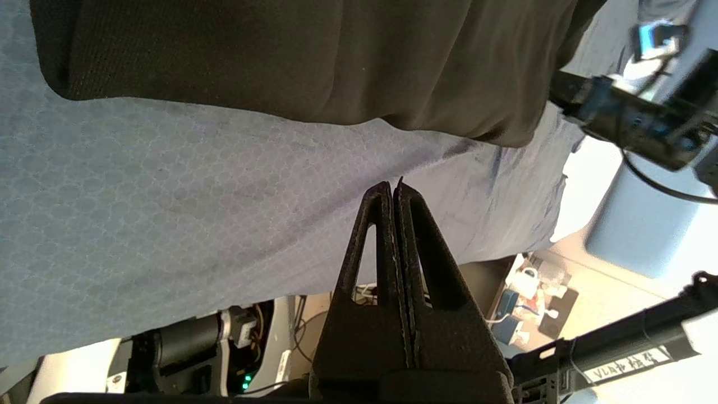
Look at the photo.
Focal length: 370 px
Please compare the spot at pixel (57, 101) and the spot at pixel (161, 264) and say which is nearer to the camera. the spot at pixel (57, 101)
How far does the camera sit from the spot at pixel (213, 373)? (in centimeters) about 73.1 cm
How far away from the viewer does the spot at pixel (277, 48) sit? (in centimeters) about 12.9 cm
